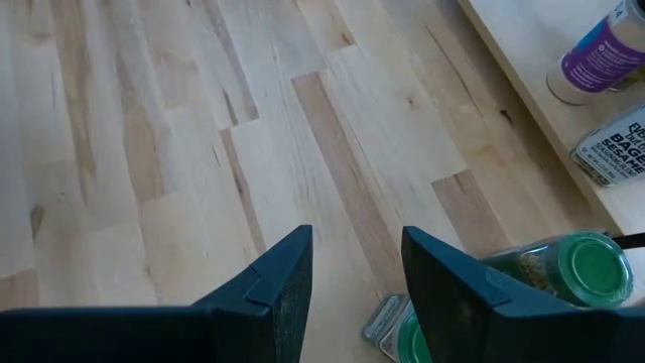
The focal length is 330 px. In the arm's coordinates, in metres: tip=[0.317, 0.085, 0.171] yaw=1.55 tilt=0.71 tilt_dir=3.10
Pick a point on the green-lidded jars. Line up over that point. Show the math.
Green-lidded jars: pixel (579, 264)
Spot straight below the gripper: (334, 277)
Error right in the image ≈ 0.139 m
Error up in the image ≈ 0.001 m
Image right, in the arm's axes = (cos(yaw), sin(yaw)) = (cos(1.55), sin(1.55)) = (0.021, 1.000)
Image up, in the arm's axes = (-sin(yaw), cos(yaw)) = (-1.000, 0.021)
Move = error right × image right + error up × image up = 0.139 × (0.021, 1.000) + 0.001 × (-1.000, 0.021) = (0.002, 0.139) m
New position = tip + move = (0.317, 0.085) + (0.002, 0.139) = (0.319, 0.224) m
Length of the move = √(0.002² + 0.139²) = 0.139 m
Lined up before moving (within 0.02 m)? 0.139 ≥ 0.02, so no
